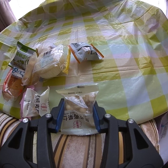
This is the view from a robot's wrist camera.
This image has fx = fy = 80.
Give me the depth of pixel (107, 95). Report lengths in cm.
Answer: 13.6
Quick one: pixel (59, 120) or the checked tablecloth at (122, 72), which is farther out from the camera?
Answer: checked tablecloth at (122, 72)
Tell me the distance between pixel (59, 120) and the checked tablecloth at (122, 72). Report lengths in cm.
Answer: 14.6
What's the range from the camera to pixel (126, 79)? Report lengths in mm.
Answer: 143
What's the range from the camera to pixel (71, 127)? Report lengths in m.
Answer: 0.102
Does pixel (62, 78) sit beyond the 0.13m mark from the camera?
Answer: Yes
